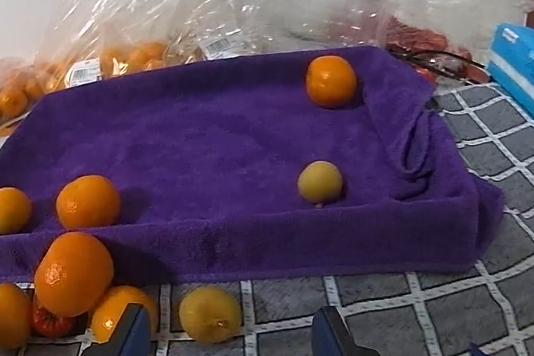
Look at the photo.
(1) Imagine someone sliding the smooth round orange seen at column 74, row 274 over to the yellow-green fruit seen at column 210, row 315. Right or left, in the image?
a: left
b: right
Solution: b
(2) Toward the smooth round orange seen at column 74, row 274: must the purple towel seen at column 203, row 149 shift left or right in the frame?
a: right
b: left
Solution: b
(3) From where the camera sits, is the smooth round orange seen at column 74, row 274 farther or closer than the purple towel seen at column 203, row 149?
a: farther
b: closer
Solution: b
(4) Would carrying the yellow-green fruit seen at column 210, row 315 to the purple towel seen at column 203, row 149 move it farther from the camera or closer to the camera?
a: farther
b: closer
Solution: a
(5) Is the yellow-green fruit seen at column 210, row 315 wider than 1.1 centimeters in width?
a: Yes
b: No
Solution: a
